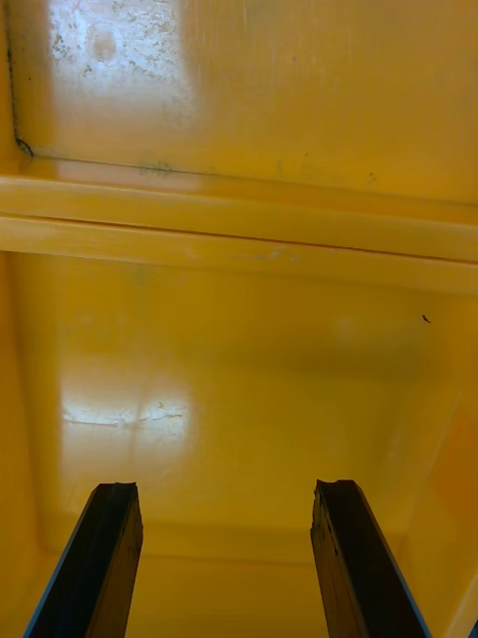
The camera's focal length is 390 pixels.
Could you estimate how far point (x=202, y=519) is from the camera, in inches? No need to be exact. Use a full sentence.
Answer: The distance between the lens and point (x=202, y=519) is 12 inches.
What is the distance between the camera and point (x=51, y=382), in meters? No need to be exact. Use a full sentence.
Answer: The estimated depth of point (x=51, y=382) from the camera is 0.26 meters.
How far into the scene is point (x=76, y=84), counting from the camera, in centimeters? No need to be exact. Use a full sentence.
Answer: Seen from the camera, point (x=76, y=84) lies at a depth of 20 centimeters.
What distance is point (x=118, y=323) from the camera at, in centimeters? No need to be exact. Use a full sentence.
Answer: From the viewpoint of this photo, point (x=118, y=323) is 25 centimeters away.
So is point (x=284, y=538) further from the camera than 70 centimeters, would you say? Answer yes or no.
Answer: No
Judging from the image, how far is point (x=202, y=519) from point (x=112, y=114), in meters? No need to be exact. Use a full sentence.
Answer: Point (x=202, y=519) and point (x=112, y=114) sit about 0.30 meters from each other.
